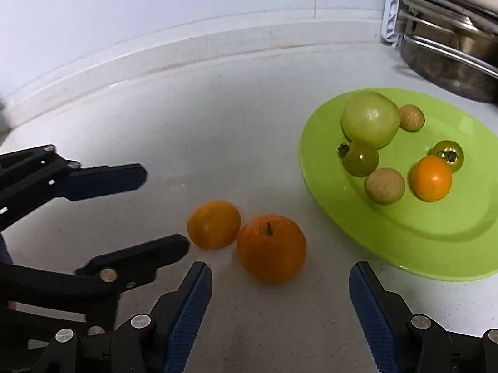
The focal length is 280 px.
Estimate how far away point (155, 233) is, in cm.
19.2
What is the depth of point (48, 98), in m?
0.327
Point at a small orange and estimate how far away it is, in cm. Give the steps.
Location: (270, 244)
Endpoints: (237, 254), (306, 242)
Span in pixels = sqrt((306 - 237)^2 + (254 - 242)^2) = 70 px
Physical span: about 3.9 cm
Depth = focal length * physical span / span in pixels = 280 * 3.9 / 70 = 15.6 cm
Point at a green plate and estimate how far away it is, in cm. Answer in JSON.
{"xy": [464, 236], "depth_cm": 17.2}
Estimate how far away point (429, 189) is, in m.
0.182
